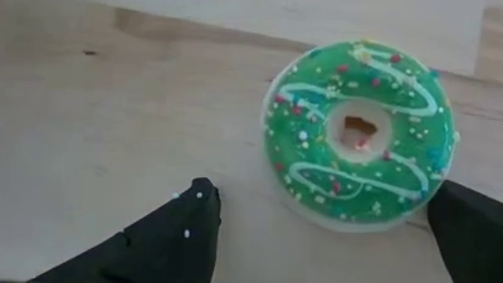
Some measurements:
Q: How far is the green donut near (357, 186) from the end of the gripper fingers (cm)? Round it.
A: approximately 2 cm
